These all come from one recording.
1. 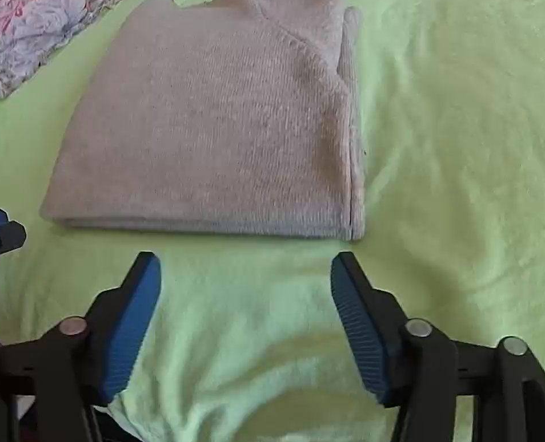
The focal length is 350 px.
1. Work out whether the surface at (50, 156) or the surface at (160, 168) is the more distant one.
The surface at (50, 156) is deeper.
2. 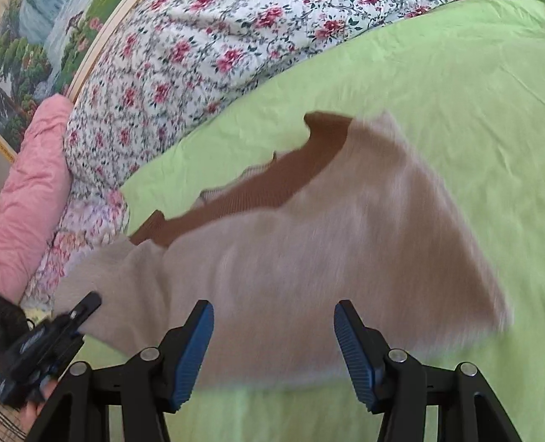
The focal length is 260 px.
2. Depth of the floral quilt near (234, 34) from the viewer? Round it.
0.36 m, roughly.
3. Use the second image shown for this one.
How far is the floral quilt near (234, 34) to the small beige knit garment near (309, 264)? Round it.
They're about 0.41 m apart.
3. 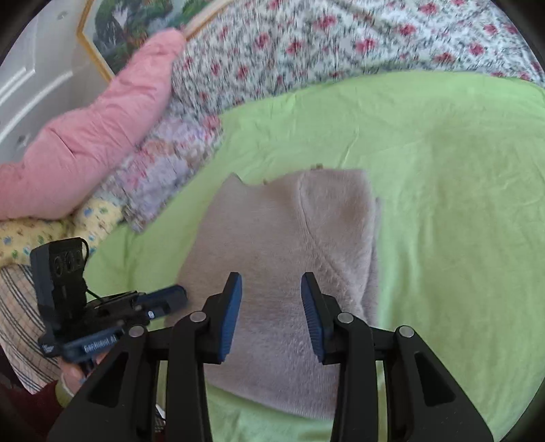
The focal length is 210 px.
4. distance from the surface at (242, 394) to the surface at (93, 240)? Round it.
Estimated: 0.62 m.
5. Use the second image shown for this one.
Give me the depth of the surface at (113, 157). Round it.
0.60 m from the camera.
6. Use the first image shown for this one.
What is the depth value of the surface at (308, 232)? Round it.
Looks like 0.18 m.
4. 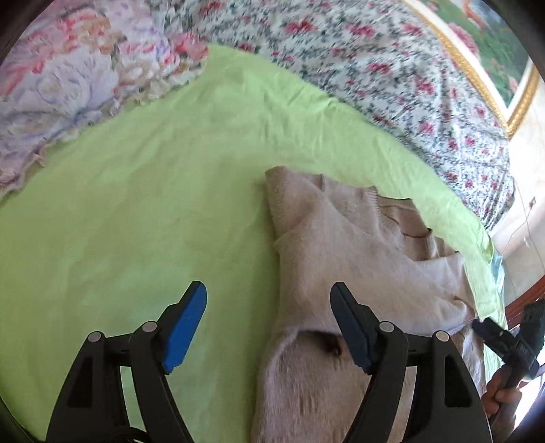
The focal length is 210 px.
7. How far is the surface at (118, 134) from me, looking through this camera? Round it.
Somewhere near 0.20 m.
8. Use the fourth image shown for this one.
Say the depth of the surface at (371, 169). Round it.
The surface at (371, 169) sits about 0.36 m away.
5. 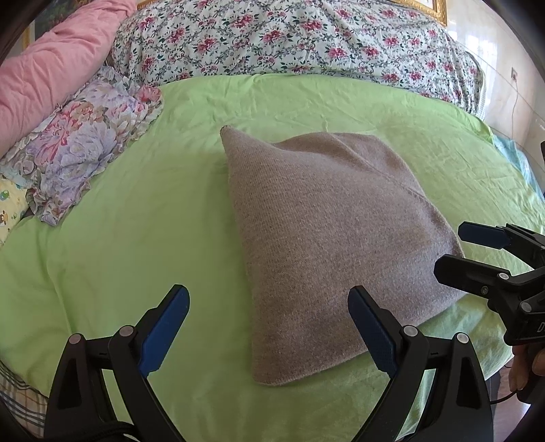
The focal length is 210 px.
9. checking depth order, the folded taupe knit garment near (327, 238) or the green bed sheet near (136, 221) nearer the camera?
The folded taupe knit garment is the nearer one.
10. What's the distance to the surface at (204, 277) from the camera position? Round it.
It's roughly 0.20 m from the lens.
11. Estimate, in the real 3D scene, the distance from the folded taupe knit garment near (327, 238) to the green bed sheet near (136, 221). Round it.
Close to 0.24 m.
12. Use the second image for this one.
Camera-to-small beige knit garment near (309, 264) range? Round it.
Close to 0.19 m.
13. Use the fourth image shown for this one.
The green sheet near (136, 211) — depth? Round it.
About 0.16 m.
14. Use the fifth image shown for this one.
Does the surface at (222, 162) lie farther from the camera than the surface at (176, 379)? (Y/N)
Y
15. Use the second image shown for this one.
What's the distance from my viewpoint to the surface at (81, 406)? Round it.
It's roughly 0.04 m from the lens.
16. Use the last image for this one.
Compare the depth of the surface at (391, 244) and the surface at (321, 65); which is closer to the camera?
Looks like the surface at (391, 244).
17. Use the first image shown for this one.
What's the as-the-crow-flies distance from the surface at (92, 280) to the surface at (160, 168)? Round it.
About 0.10 m apart.
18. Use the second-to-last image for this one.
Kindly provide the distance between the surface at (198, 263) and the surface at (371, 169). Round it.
Best guess: 0.35 m.
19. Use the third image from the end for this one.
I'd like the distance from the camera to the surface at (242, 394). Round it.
It's about 0.14 m away.
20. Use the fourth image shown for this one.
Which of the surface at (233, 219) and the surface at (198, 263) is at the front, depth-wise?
the surface at (198, 263)
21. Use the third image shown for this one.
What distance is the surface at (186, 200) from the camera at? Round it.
It's about 0.52 m away.
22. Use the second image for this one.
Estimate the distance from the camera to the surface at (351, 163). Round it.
Around 0.24 m.
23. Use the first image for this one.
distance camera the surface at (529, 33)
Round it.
It's 0.21 m away.
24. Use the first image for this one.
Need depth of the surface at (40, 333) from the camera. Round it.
Maybe 0.22 m.
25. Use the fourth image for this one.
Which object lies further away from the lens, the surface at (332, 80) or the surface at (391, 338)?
The surface at (332, 80) lies farther out.
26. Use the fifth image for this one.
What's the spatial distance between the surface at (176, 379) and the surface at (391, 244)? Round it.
They're about 0.22 m apart.
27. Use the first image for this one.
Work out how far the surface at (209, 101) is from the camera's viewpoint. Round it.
I'd estimate 0.20 m.
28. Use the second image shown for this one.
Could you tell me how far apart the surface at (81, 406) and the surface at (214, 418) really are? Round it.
Roughly 0.17 m in a straight line.
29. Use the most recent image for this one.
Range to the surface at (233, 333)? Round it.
Estimated at 0.16 m.
